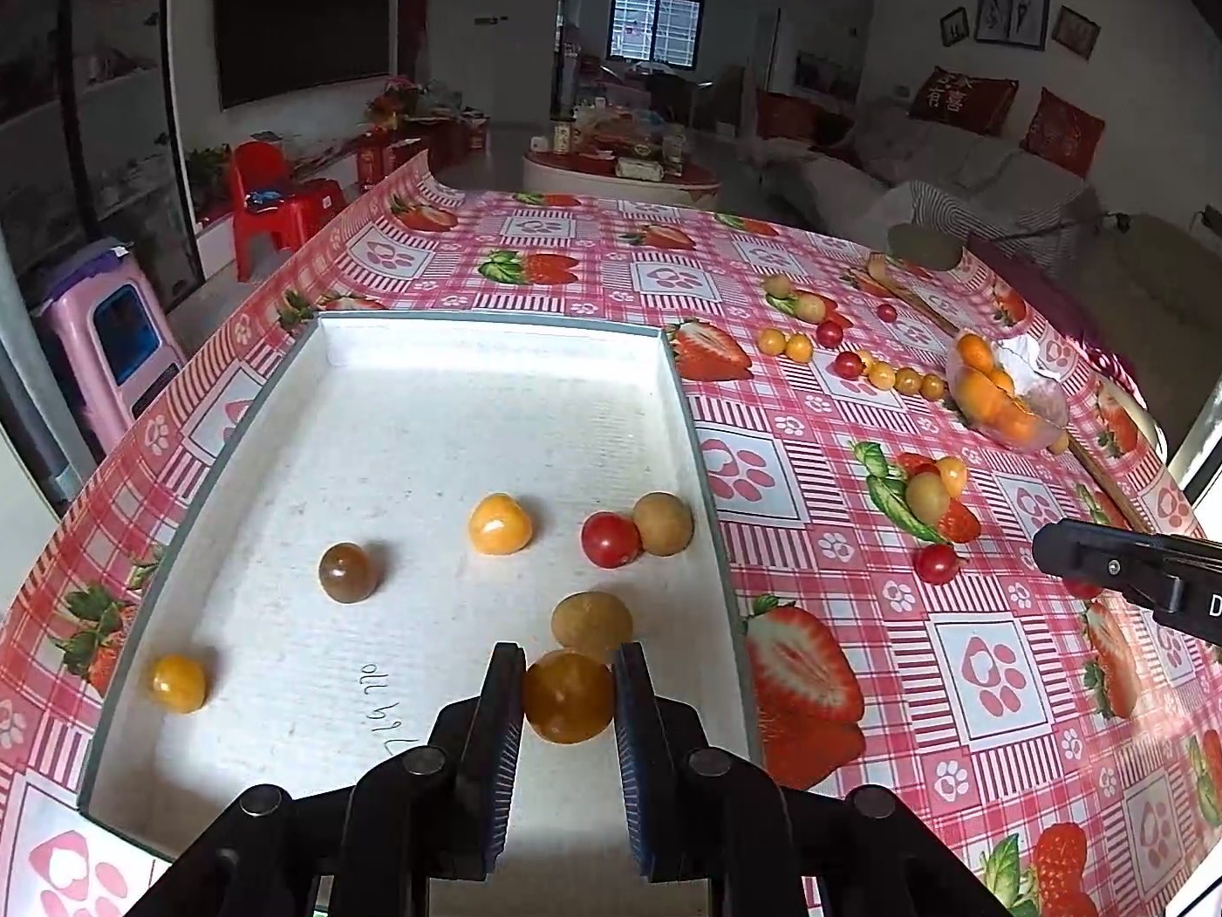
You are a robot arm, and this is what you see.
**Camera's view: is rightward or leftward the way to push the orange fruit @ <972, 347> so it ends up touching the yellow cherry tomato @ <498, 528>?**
leftward

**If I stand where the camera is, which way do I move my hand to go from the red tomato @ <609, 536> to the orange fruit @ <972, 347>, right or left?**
right

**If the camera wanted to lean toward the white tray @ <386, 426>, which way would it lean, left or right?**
left

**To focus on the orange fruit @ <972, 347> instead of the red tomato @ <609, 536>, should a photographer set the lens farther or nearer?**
farther

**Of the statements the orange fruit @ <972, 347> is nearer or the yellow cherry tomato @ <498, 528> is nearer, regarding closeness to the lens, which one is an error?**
the orange fruit is nearer

